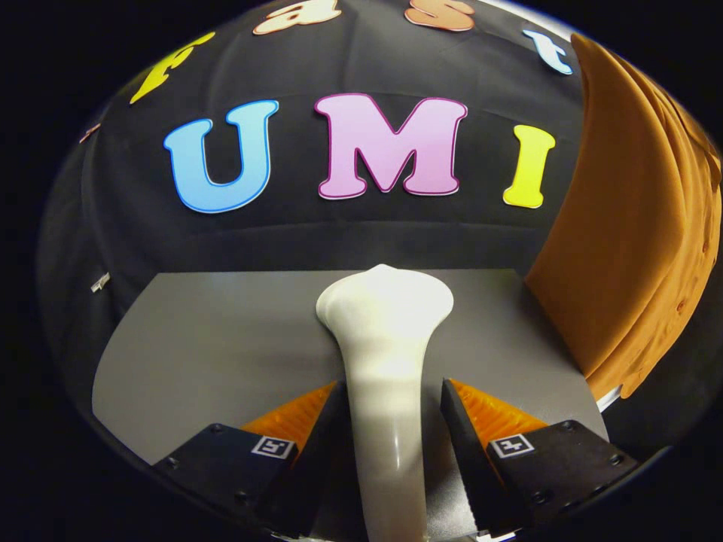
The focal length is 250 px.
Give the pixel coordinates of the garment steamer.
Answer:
(385, 354)

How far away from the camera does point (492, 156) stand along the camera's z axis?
54.0 cm

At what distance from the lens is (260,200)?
568mm

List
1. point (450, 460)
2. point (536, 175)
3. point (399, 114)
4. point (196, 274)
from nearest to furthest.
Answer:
point (450, 460), point (196, 274), point (399, 114), point (536, 175)

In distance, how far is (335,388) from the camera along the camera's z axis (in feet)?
0.44

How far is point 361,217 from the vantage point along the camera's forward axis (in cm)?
62.9

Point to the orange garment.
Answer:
(624, 241)

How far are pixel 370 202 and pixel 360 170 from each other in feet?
0.32

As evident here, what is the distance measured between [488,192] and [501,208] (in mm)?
82

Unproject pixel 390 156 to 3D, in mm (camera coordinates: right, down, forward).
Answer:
(61, -319, 538)

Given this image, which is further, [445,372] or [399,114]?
[399,114]

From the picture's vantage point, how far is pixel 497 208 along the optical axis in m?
0.63

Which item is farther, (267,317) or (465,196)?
(465,196)

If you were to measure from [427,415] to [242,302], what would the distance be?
0.21m

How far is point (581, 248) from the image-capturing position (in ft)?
0.47

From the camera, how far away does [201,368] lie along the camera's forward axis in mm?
167

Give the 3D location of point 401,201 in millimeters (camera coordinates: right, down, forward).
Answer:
(98, -208, 610)

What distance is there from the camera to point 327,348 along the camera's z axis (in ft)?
0.62

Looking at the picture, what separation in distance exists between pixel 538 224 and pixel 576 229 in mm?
691
